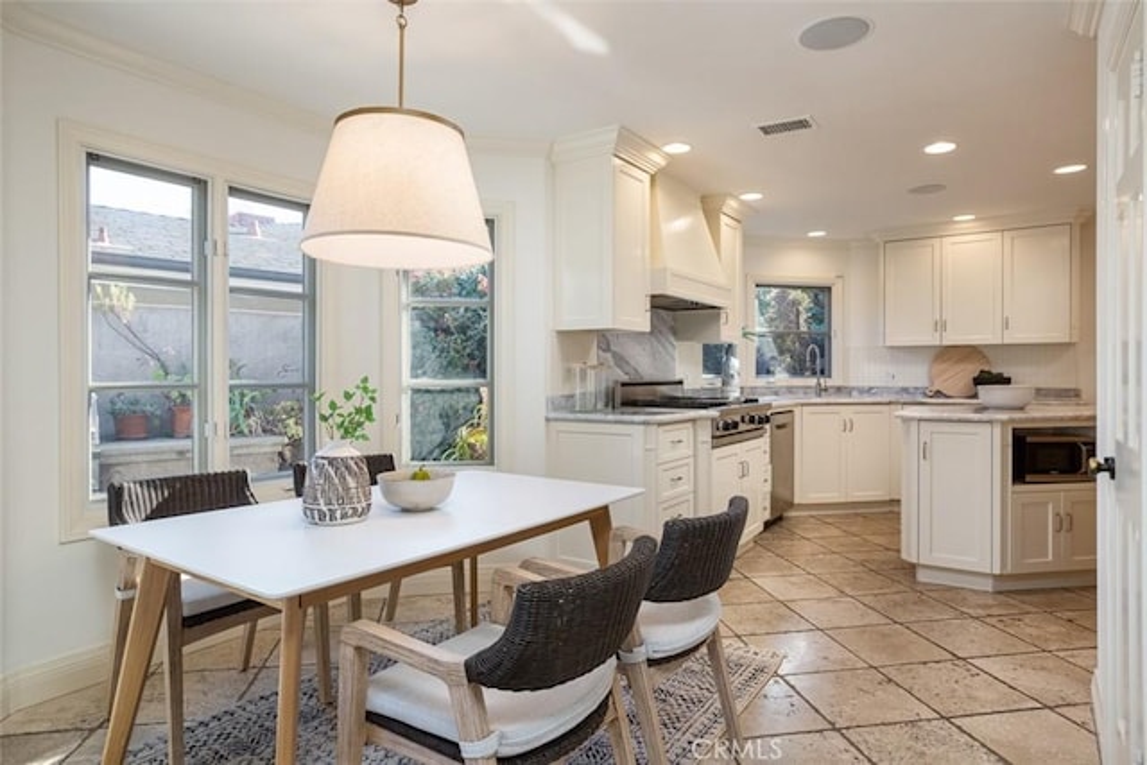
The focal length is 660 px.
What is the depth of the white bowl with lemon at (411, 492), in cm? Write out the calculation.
Opposite edges: (377, 484), (454, 482)
Actual size ≈ 23.4 cm
Size in the image = √((454 - 377)² + (484 - 482)²) = 77 px
Distance = focal length · actual size / size in the image = 660 · 23.4 / 77 = 200.6 cm
